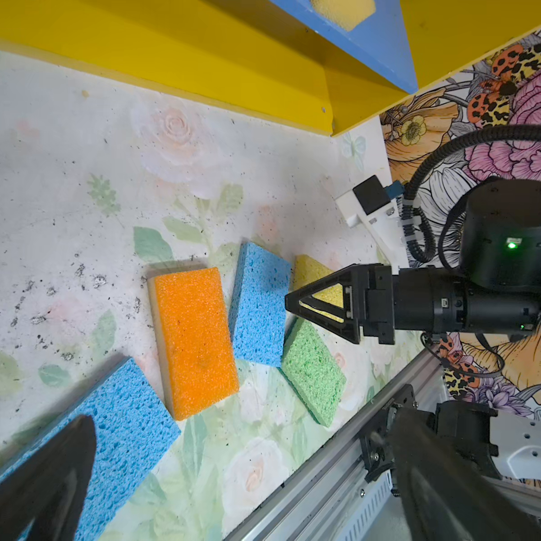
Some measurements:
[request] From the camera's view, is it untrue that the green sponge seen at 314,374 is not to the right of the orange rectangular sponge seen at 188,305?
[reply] Yes
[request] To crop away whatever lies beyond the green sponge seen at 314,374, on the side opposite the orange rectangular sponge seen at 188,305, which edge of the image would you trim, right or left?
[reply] Right
